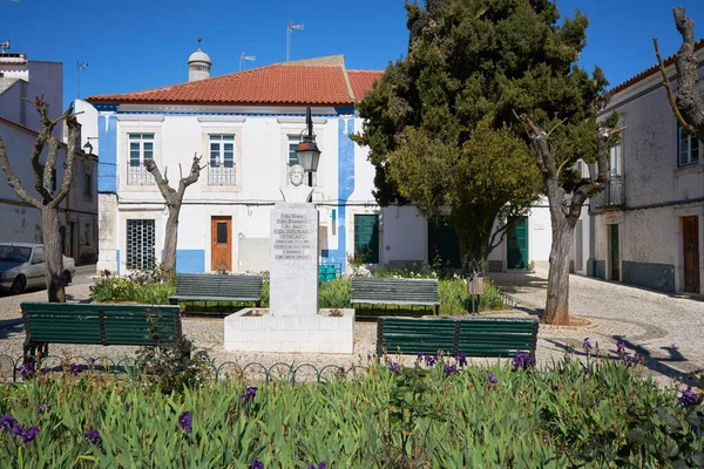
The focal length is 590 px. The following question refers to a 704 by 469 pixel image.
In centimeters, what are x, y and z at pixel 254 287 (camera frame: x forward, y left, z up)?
(1180, 195, -106)

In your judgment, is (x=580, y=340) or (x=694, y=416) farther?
(x=580, y=340)

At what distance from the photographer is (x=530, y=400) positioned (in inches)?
164

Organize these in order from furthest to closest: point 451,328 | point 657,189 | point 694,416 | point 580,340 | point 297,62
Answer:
1. point 297,62
2. point 657,189
3. point 580,340
4. point 451,328
5. point 694,416

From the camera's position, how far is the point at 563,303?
34.1 ft

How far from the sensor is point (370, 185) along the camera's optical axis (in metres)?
21.3

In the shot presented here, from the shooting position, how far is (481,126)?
13.1m

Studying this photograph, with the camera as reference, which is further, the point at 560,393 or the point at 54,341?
the point at 54,341

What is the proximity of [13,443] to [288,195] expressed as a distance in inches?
221

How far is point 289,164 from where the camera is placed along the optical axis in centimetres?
2127

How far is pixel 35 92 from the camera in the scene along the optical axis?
28969 mm

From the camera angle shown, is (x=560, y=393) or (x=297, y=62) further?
(x=297, y=62)

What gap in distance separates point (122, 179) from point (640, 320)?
1701 centimetres

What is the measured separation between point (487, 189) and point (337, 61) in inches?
616

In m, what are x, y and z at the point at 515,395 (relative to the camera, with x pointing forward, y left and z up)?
(4.29, -1.18, -1.17)

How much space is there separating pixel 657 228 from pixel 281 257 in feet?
42.4

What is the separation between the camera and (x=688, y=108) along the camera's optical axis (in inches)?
215

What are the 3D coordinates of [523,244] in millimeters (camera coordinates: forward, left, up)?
(22609, -6549, -380)

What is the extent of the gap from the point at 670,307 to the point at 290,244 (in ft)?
31.3

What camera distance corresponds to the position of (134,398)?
3.90 metres

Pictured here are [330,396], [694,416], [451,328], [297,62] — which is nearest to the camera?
[694,416]

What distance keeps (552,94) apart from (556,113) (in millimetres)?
488

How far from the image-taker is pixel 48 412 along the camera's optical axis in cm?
370
